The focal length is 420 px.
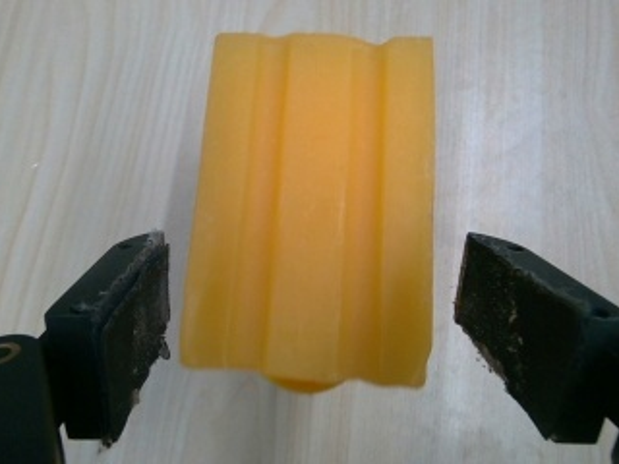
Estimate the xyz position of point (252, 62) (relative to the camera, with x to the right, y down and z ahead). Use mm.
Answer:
(-19, -55, 134)

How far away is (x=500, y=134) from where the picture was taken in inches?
8.76

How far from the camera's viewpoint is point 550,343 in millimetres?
74

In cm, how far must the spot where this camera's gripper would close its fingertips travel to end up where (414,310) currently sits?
3.2

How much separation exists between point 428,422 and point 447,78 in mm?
173

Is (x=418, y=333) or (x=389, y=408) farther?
(x=389, y=408)

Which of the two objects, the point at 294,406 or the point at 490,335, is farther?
the point at 294,406

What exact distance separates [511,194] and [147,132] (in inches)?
7.55

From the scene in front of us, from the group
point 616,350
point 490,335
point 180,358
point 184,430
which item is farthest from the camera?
point 184,430

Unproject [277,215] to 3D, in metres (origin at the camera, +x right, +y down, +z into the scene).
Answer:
(-0.010, -0.005, 0.122)

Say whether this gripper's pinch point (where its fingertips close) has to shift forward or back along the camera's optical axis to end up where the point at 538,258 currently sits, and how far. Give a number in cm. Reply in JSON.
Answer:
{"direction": "back", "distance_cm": 2.6}

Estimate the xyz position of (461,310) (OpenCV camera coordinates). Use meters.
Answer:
(0.036, 0.019, 0.103)

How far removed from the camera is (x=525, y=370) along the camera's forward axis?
81 mm

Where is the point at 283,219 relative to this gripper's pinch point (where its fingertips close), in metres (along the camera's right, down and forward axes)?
(-0.009, -0.010, 0.009)

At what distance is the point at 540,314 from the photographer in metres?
0.077

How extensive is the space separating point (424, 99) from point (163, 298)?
0.097m

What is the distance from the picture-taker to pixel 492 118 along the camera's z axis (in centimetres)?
22.4

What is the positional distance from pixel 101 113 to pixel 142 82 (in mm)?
29

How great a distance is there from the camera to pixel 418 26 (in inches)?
9.27

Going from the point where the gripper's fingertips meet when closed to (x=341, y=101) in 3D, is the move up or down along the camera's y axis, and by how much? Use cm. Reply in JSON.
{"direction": "up", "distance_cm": 4.7}

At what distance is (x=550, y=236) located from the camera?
8.34 inches

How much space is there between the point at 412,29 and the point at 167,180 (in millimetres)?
158

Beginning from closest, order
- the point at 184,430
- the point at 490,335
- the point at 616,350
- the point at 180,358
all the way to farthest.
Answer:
the point at 616,350 < the point at 490,335 < the point at 180,358 < the point at 184,430

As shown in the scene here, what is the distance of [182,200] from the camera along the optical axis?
0.214 m

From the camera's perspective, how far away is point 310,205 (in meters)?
0.123

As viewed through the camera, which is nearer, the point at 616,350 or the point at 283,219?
the point at 616,350

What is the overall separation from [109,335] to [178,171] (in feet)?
0.540
